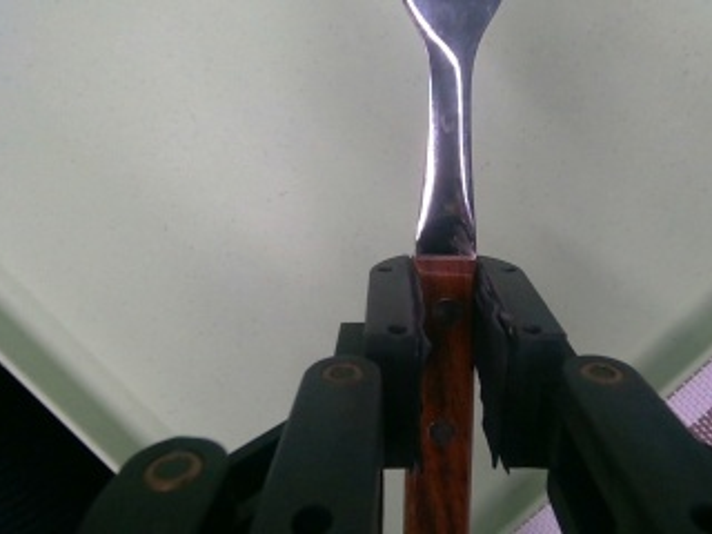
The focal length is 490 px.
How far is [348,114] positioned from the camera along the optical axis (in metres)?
0.156

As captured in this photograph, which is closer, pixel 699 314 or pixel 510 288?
pixel 510 288

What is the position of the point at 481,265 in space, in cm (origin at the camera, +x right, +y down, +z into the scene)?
(2.5, 0.0, 9.5)

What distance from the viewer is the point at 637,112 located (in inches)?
5.48

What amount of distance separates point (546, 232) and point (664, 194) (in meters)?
0.037

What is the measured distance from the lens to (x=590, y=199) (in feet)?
0.475

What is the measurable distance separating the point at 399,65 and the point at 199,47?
66 millimetres

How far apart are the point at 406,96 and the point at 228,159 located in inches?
2.45

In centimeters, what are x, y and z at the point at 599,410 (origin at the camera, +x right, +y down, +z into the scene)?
(3.1, 1.8, 5.9)

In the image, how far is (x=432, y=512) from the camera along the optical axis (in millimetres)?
93

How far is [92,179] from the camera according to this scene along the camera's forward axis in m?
0.175

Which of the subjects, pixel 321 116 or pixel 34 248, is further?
pixel 34 248

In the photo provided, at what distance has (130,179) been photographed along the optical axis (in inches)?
6.78

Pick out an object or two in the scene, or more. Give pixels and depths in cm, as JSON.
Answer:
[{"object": "fork", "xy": [452, 134], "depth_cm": 8.6}, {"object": "tray", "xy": [154, 167], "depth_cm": 17.0}, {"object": "wooden handle", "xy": [441, 390], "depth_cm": 9.0}]

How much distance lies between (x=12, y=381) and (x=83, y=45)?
123mm

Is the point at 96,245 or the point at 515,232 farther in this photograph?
the point at 96,245

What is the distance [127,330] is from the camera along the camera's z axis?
0.585 ft

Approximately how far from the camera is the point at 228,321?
0.171 meters
